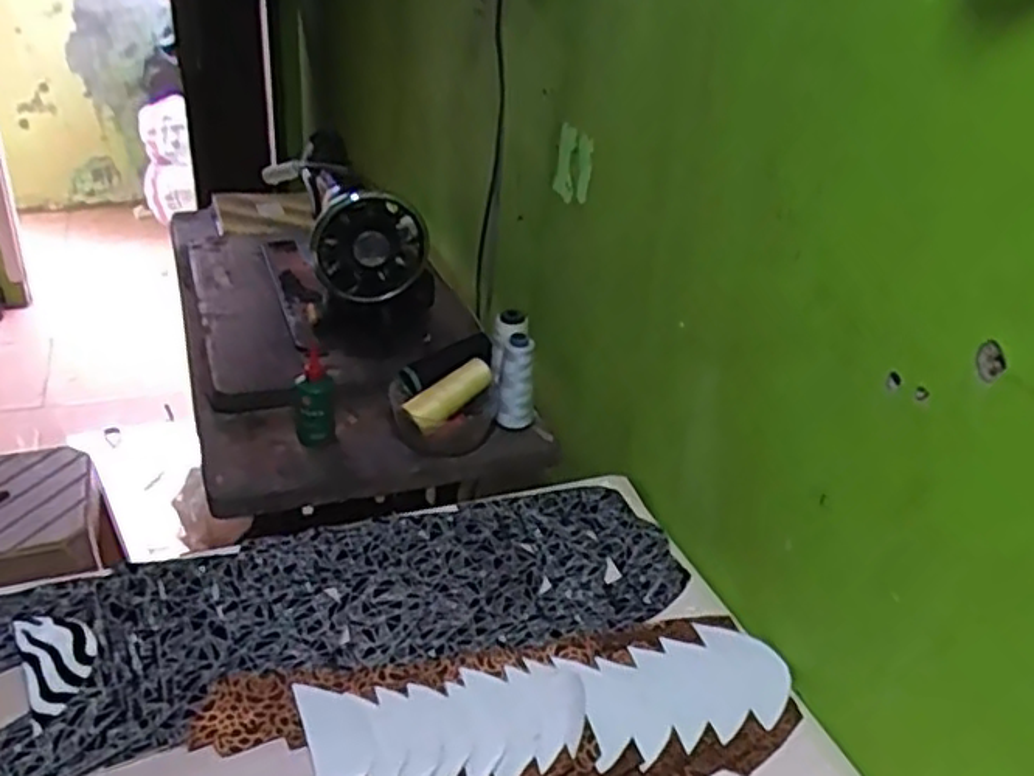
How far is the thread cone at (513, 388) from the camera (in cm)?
102.0
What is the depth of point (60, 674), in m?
0.664
